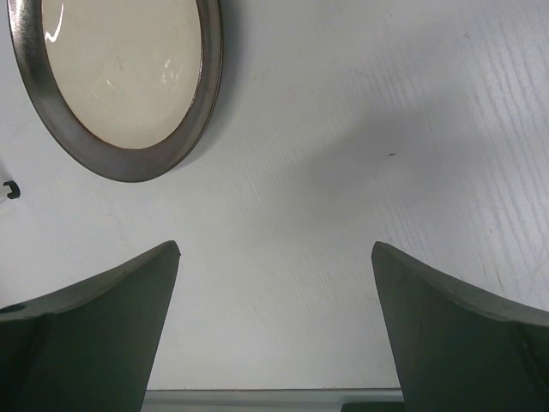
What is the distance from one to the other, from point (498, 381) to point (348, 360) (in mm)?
238

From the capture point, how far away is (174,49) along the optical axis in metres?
0.261

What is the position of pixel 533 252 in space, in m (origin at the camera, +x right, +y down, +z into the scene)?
(0.156, 0.025, 0.200)

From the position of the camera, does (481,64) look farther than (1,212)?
No

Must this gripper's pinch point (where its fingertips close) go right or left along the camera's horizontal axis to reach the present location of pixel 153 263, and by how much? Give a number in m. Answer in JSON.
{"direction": "left", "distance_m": 0.043}

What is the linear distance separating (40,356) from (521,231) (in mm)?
237

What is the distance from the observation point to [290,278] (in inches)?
11.15

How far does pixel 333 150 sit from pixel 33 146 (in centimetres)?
35.6

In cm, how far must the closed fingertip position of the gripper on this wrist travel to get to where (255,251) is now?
14.3

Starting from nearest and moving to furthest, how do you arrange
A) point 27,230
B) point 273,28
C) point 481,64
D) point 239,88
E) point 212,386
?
point 481,64 < point 273,28 < point 239,88 < point 212,386 < point 27,230

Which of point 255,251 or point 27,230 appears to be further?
point 27,230

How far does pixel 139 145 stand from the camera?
0.941 feet

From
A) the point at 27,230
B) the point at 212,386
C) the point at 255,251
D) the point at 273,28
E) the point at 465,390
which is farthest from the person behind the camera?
the point at 27,230

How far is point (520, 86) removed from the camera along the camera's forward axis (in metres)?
0.178

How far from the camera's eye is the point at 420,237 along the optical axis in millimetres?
226

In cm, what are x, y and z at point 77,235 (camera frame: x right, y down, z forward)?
(-23.9, 3.0, 40.0)

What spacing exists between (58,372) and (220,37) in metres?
0.207

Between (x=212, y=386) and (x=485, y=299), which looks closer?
(x=485, y=299)

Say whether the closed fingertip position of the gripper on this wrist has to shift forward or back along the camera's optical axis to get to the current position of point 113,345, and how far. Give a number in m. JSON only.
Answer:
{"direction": "back", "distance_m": 0.057}

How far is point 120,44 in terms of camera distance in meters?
0.284

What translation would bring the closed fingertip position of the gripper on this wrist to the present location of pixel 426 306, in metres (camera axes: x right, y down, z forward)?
(0.045, 0.010, -0.055)

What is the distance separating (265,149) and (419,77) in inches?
4.51

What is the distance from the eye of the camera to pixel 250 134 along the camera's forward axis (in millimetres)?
257

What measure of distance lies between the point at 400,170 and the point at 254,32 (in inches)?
5.43

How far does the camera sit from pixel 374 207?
0.233 m

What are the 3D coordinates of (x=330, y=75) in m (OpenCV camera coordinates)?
(0.036, -0.088, 0.219)

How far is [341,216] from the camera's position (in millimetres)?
246
